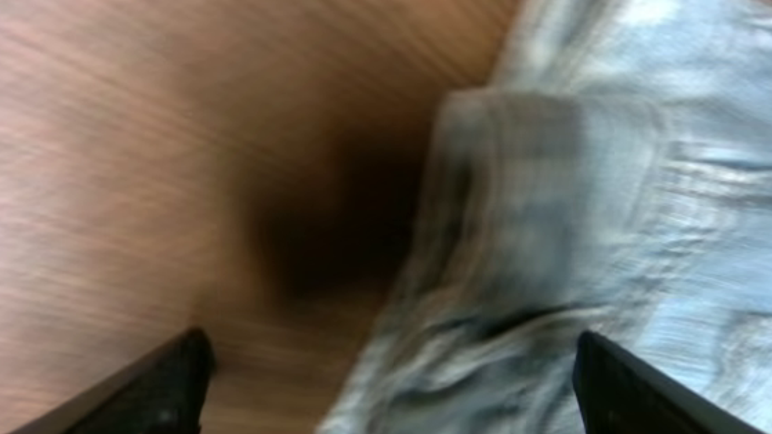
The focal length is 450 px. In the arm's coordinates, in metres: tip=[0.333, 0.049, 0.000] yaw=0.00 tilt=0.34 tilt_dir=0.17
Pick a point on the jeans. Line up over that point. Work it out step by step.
Jeans: at (629, 213)
Going straight down, the gripper lands at: (368, 309)
Error right in the image ≈ 0.072 m
Error up in the image ≈ 0.017 m
Image right, in the arm's axes = (cos(yaw), sin(yaw)) = (cos(0.00), sin(0.00)) = (1.000, 0.000)
Image up, in the arm's axes = (-sin(yaw), cos(yaw)) = (0.000, 1.000)
Move = error right · image right + error up · image up = 0.072 · (1.000, 0.000) + 0.017 · (0.000, 1.000) = (0.072, 0.017) m
New position = tip + move = (0.333, 0.049) + (0.072, 0.017) = (0.405, 0.066) m
Length of the move = √(0.072² + 0.017²) = 0.074 m
Already lined up (within 0.02 m)? 0.074 ≥ 0.02, so no
